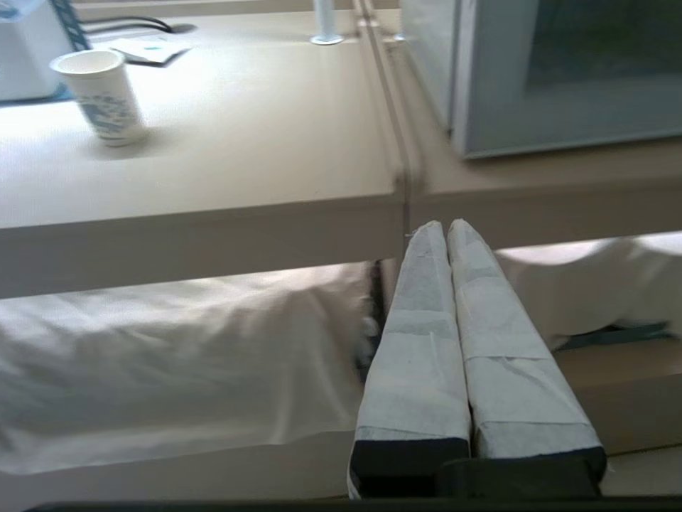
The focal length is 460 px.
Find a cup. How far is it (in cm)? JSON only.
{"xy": [91, 70], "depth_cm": 51.5}
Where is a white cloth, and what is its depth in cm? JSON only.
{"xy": [145, 372], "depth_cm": 78.9}
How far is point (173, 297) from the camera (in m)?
0.795
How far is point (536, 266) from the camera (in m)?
0.792
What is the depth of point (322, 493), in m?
1.066
